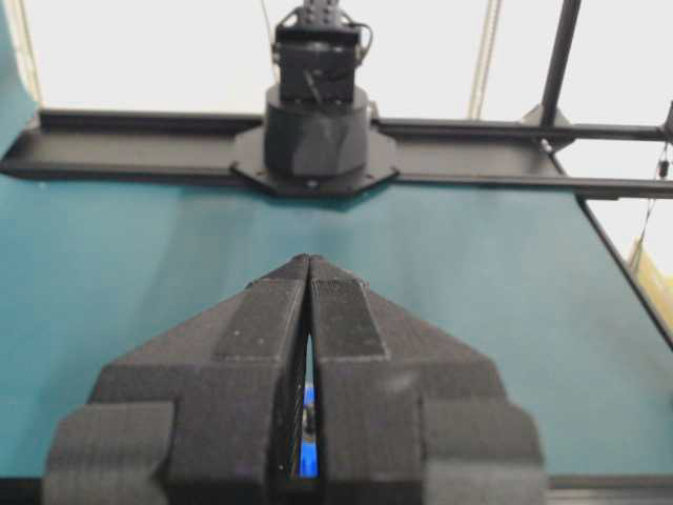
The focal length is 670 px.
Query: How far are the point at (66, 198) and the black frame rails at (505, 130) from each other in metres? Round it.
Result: around 0.58 metres
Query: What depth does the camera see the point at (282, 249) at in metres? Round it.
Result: around 0.66 metres
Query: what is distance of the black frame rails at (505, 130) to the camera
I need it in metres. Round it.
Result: around 0.93 metres
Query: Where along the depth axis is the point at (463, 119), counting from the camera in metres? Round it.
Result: around 0.94 metres
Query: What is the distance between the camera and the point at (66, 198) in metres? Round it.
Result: around 0.74 metres
